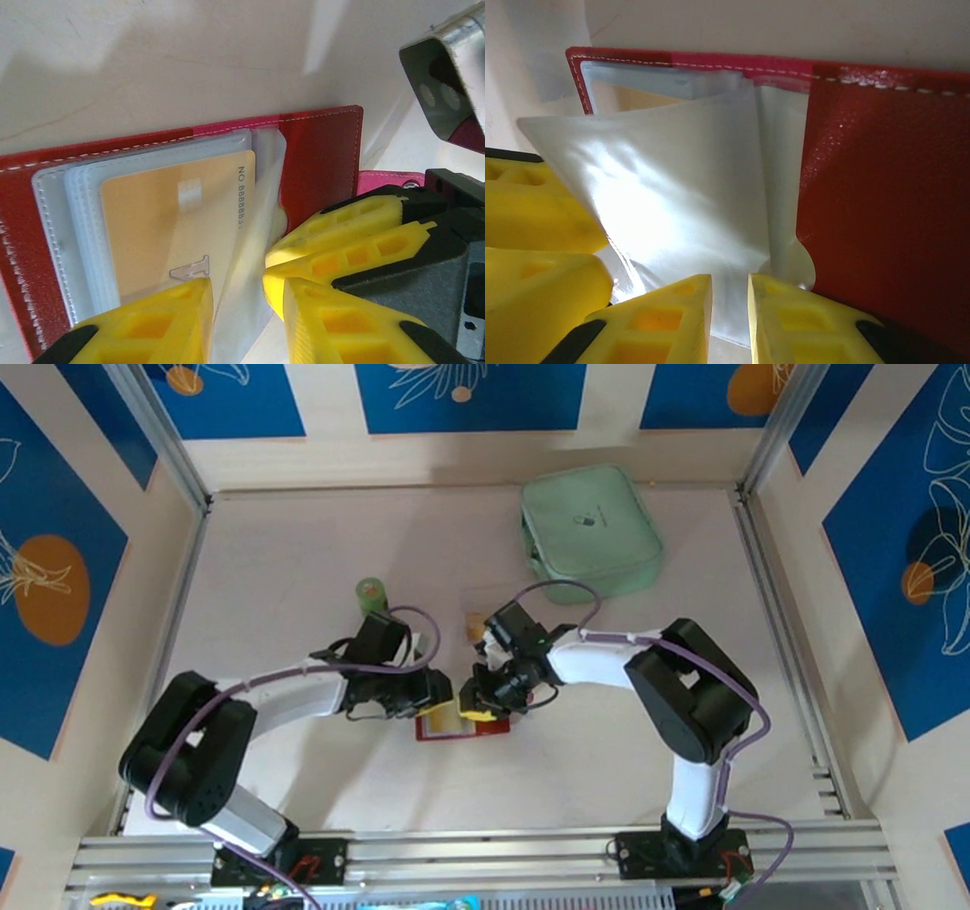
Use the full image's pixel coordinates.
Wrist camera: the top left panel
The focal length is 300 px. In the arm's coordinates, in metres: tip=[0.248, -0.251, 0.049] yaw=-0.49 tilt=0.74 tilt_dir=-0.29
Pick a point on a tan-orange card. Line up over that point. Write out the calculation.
Tan-orange card: at (158, 220)
Going straight down, the gripper lands at: (208, 263)
Gap right in the image ≈ -0.017 m
Gap up in the image ≈ 0.023 m
Image right, in the arm's axes = (cos(yaw), sin(yaw)) = (cos(-0.49), sin(-0.49)) = (0.882, -0.471)
Image up, in the arm's axes = (-sin(yaw), cos(yaw)) = (0.471, 0.882)
Move = gap right × image right + gap up × image up = -0.017 × (0.882, -0.471) + 0.023 × (0.471, 0.882) = (-0.004, 0.028) m
Goal = tip + move = (0.248, -0.251) + (-0.004, 0.028) = (0.244, -0.223) m
Distance to move = √((-0.004)² + 0.028²) = 0.028 m
Already lined up (within 0.02 m)? 0.028 ≥ 0.02, so no
